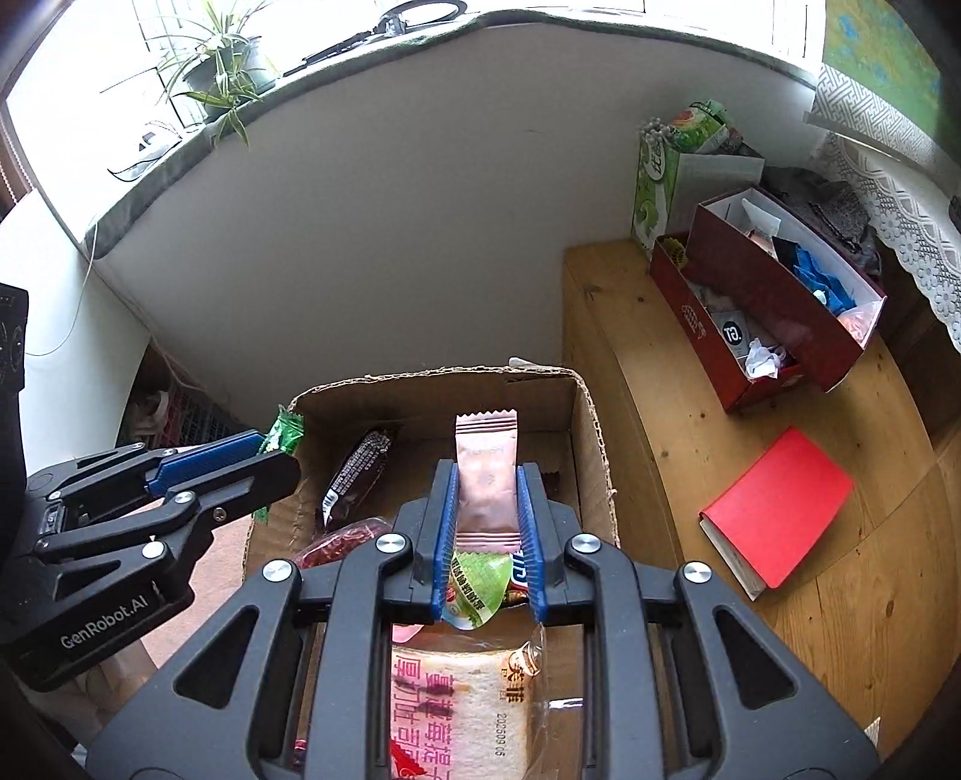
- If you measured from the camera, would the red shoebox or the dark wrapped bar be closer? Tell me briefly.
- The dark wrapped bar is nearer the lens.
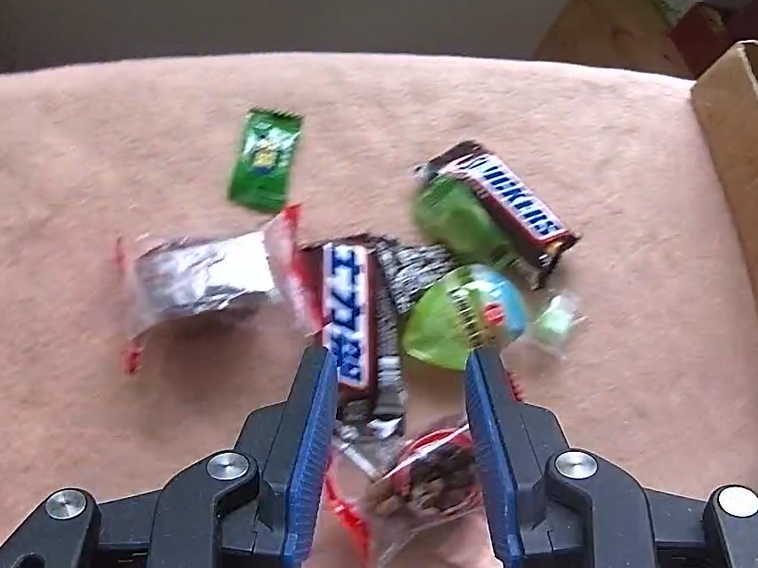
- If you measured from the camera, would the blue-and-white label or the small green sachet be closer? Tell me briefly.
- The blue-and-white label is nearer the lens.
